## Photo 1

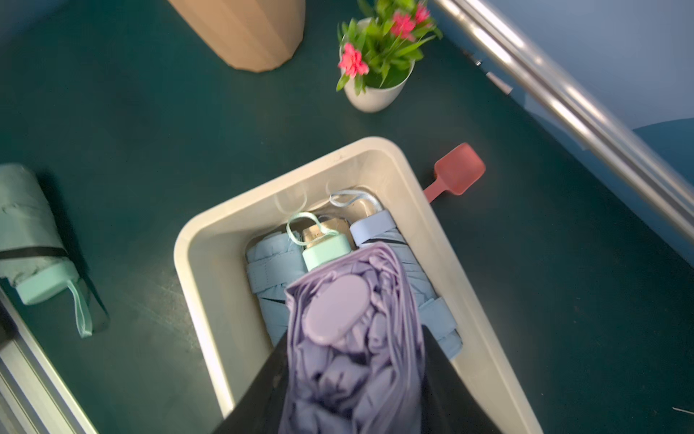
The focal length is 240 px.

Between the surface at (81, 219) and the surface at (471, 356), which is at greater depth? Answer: The surface at (81, 219) is farther.
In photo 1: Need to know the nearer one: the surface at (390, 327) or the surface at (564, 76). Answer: It looks like the surface at (390, 327) is nearer.
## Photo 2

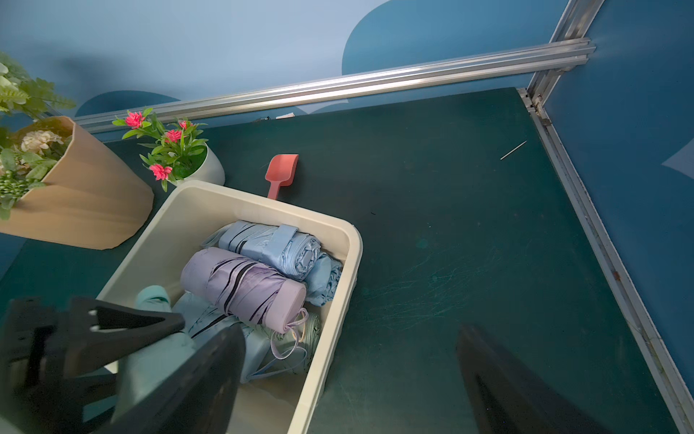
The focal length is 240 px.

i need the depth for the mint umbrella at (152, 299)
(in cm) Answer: Maybe 24.4 cm.
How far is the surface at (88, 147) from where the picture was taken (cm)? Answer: Roughly 44.3 cm from the viewpoint.
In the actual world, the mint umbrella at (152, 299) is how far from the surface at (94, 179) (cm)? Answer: Roughly 35.6 cm in a straight line.
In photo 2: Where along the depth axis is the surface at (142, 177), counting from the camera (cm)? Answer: I'd estimate 60.1 cm.
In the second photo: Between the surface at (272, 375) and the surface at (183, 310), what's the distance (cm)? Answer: It's about 16.4 cm.
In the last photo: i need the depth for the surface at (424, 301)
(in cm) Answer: The depth is 36.6 cm.
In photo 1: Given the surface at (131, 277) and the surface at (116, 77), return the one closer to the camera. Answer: The surface at (131, 277) is nearer the lens.
